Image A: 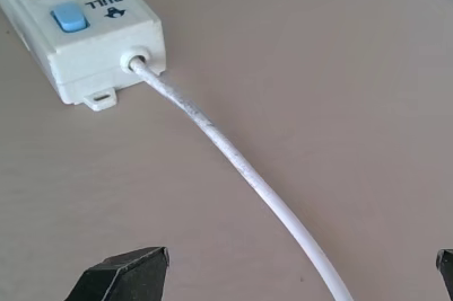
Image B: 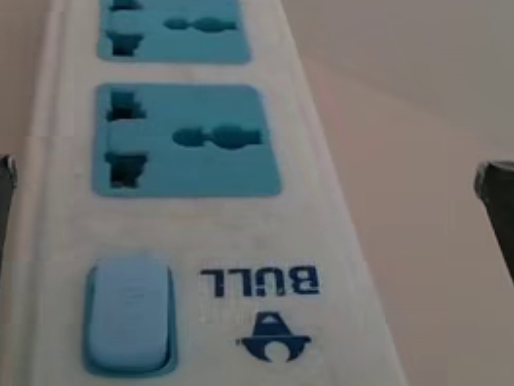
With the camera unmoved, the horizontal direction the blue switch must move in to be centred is right.
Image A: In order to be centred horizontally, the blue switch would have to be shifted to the right.
